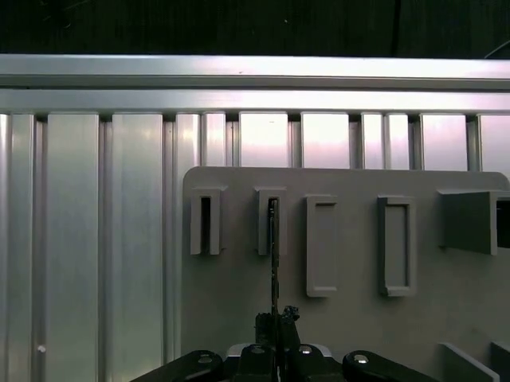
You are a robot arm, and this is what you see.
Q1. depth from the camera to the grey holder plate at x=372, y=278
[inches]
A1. approx. 7.6 in

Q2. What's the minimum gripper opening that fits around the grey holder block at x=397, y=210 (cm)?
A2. approx. 2.0 cm

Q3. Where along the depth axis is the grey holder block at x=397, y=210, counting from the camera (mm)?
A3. approx. 186 mm

